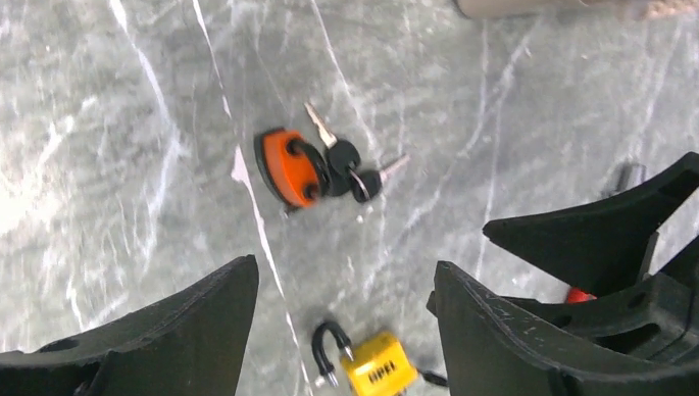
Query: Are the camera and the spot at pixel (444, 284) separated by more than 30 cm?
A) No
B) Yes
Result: A)
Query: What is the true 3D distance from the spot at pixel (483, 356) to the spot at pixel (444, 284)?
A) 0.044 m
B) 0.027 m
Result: A)
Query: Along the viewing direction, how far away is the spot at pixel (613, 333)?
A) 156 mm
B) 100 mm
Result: A)
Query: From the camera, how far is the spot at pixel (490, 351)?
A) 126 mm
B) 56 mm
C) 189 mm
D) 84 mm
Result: D)
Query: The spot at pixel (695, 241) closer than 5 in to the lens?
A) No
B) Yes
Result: A)
